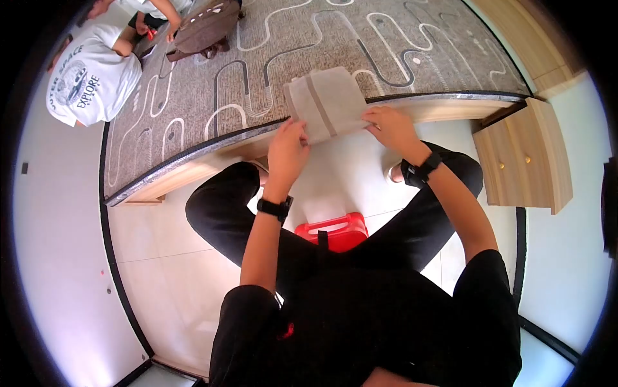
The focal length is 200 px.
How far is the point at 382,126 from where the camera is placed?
33.4 centimetres

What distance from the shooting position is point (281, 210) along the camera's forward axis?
0.36m

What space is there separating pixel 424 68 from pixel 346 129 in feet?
1.10

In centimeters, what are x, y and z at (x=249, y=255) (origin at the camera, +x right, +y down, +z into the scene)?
(-12.1, 8.8, 34.2)

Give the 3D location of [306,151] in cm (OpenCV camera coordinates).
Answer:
(-1.9, -11.2, 38.5)

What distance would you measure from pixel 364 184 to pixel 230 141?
1.887 feet

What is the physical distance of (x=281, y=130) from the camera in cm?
37.4

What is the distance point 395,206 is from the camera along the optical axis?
0.82 metres

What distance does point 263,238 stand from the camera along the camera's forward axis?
0.34 meters

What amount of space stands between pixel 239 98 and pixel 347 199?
580mm

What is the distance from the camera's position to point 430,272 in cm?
75.7

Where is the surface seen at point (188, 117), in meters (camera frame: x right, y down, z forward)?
(-0.384, -0.270, 0.460)

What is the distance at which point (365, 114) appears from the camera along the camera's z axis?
0.36m

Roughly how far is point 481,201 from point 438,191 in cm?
77.3

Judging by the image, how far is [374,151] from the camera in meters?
0.80

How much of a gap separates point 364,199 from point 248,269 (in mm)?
624

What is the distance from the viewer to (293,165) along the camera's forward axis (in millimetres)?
354
